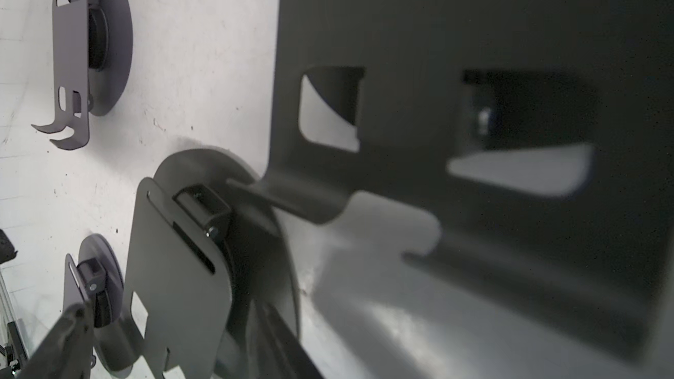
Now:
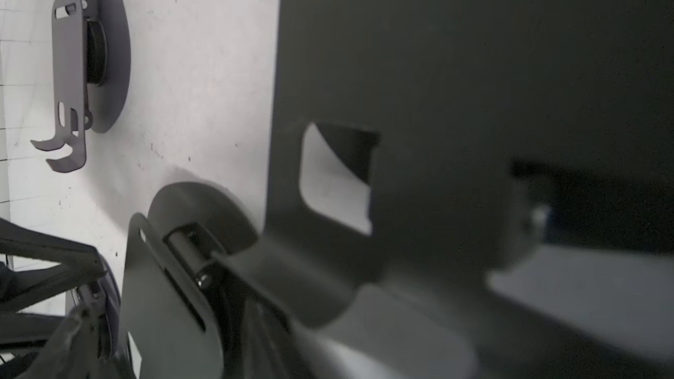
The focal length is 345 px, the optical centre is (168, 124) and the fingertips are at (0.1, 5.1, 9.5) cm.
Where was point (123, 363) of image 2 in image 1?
[127, 323]
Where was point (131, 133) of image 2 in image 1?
[133, 112]
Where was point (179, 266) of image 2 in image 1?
[188, 218]
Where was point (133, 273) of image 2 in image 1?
[140, 235]
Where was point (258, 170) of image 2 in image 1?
[259, 128]
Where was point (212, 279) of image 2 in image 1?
[218, 231]
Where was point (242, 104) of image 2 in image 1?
[244, 71]
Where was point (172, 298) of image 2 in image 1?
[181, 248]
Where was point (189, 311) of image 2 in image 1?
[198, 257]
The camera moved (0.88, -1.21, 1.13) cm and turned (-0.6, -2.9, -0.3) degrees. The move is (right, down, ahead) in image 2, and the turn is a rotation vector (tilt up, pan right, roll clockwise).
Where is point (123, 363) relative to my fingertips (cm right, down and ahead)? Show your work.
Match in image 1: (127, 323)
Lens distortion: small
Corrected for the turn = (127, 323) rotated by (0.6, 2.9, 0.3) degrees = (144, 317)
Parallax in y = 317 - 363 = -46 px
Pixels from centre = 317 - 124 = 193 px
Depth = (focal length * move down - pixels from centre * move ahead) / parallax = (345 * (-1.21) - 193 * 1.13) / (-46) = (-417.45 - 218.09) / (-46) = -635.54 / (-46) = 13.8 cm
Right of the camera: about -1.8 cm
Down from the camera: about 8.9 cm
From the fingertips = (right, down, depth) - fingertips = (-1.8, 8.9, 13.8) - (0.1, 5.1, 9.5) = (-1.9, 3.8, 4.3) cm
Between the fingers? no
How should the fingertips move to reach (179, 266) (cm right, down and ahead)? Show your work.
Match in image 1: (188, 218)
Lens distortion: small
Corrected for the turn = (188, 218) rotated by (0.6, 2.9, 0.3) degrees = (205, 215)
Parallax in y = 215 - 266 = -51 px
Pixels from centre = 215 - 124 = 91 px
Depth = (focal length * move down - pixels from centre * move ahead) / parallax = (345 * (-1.21) - 91 * 1.13) / (-51) = (-417.45 - 102.83) / (-51) = -520.28 / (-51) = 10.2 cm
Right of the camera: about 0.3 cm
Down from the camera: about 3.9 cm
From the fingertips = (right, down, depth) - fingertips = (0.3, 3.9, 10.2) - (0.1, 5.1, 9.5) = (0.2, -1.2, 0.7) cm
Between the fingers? maybe
